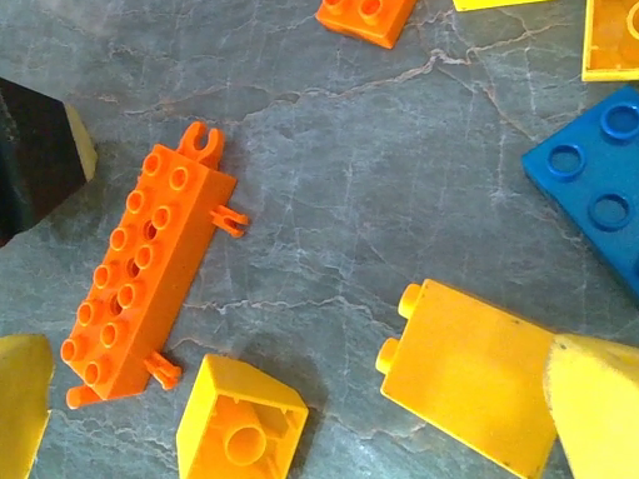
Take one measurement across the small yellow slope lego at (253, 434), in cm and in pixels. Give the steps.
Real size: about 3.9 cm
Edge pixels: (186, 410), (295, 449)
Size in pixels = sqrt((295 - 186)^2 + (449 - 410)^2) = 116 px
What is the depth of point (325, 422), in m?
0.160
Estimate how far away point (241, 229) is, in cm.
19.3
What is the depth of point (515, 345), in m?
0.112
